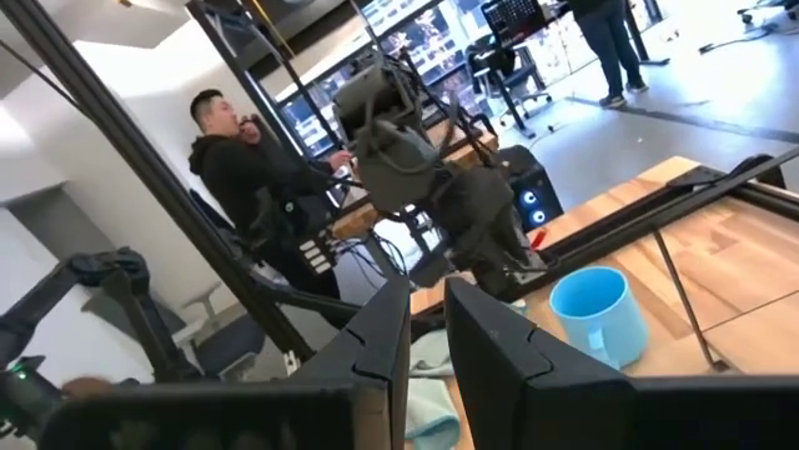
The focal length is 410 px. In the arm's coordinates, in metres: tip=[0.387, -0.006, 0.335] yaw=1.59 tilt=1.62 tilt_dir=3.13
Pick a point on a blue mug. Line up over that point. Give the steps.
Blue mug: at (592, 300)
Going straight down, the gripper lands: below the picture
Offset right in the picture ≈ 0.100 m
Offset up in the picture ≈ 0.338 m
Picture right, in the arm's axes = (cos(yaw), sin(yaw)) = (cos(1.59), sin(1.59)) = (-0.019, 1.000)
Picture up, in the arm's axes = (-sin(yaw), cos(yaw)) = (-1.000, -0.019)
Move = offset right × picture right + offset up × picture up = 0.100 × (-0.019, 1.000) + 0.338 × (-1.000, -0.019) = (-0.340, 0.094) m
Target = tip + move = (0.387, -0.006) + (-0.340, 0.094) = (0.047, 0.088) m
Distance to move = √((-0.340)² + 0.094²) = 0.353 m
Lined up before the move (within 0.02 m)? 0.353 ≥ 0.02, so no
